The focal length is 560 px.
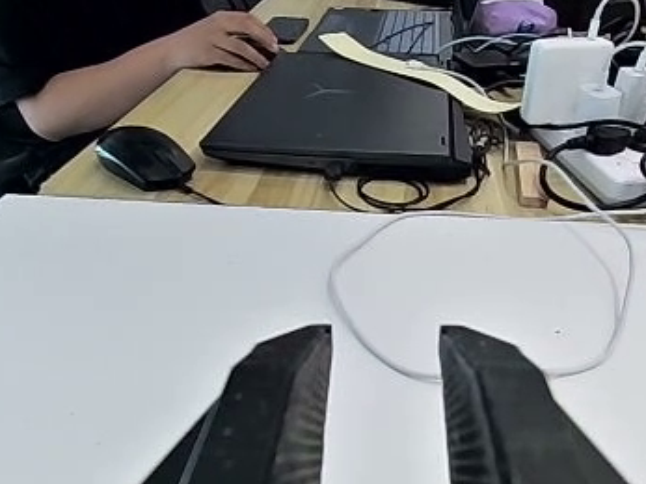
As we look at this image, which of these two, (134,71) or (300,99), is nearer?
(300,99)

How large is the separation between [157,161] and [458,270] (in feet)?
0.928

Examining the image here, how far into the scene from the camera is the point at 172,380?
0.315 m

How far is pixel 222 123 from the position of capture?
601 mm

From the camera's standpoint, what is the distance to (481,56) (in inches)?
31.64

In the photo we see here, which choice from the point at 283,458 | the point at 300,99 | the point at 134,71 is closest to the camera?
the point at 283,458

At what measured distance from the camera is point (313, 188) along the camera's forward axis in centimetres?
52.1

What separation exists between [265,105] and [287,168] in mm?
118

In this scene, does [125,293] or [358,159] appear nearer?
[125,293]

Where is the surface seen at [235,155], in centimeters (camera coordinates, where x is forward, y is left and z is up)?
(55.4, 7.9, 7.8)

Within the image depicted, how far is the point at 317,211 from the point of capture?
1.548ft

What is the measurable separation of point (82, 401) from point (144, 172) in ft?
0.831

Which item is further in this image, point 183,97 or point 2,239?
point 183,97

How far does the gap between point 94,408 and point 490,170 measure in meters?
0.410

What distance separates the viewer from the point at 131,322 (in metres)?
0.359

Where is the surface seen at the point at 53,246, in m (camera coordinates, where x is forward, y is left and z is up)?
(0.437, 0.193, -0.006)

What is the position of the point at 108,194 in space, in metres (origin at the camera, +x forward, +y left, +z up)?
(0.515, 0.179, 0.037)

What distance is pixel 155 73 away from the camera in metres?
0.835

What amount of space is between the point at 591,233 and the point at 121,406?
35.5cm

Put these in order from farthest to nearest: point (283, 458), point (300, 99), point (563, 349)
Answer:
1. point (300, 99)
2. point (563, 349)
3. point (283, 458)

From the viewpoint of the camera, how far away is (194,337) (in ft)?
1.129

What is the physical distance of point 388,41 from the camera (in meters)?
0.906

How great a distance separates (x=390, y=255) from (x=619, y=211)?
0.196m
